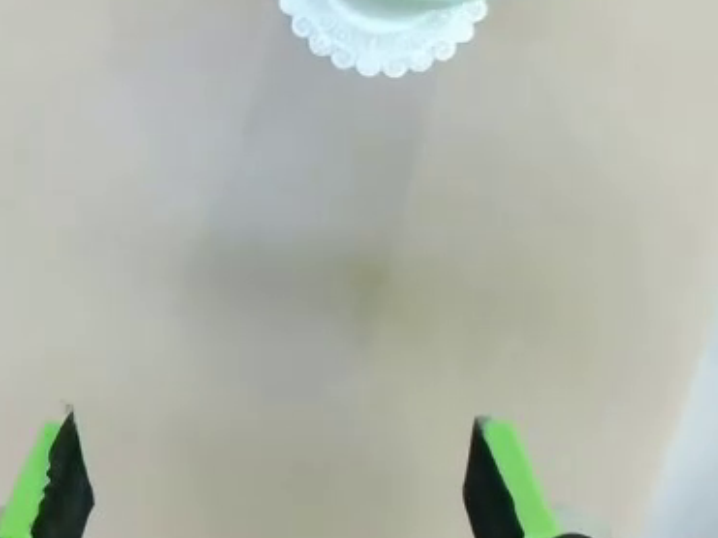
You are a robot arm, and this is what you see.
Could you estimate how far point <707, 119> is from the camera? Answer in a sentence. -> Point <707, 119> appears at a camera distance of 314 mm.
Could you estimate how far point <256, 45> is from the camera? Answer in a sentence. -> Point <256, 45> appears at a camera distance of 301 mm.
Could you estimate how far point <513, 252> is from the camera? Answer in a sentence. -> Point <513, 252> appears at a camera distance of 327 mm.
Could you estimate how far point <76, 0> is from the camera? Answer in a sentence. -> Point <76, 0> appears at a camera distance of 292 mm.
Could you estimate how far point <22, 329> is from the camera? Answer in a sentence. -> Point <22, 329> appears at a camera distance of 329 mm.
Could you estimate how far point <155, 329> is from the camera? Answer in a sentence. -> Point <155, 329> appears at a camera distance of 331 mm.
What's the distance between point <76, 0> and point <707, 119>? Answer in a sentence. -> Between point <76, 0> and point <707, 119>, the distance is 309 mm.
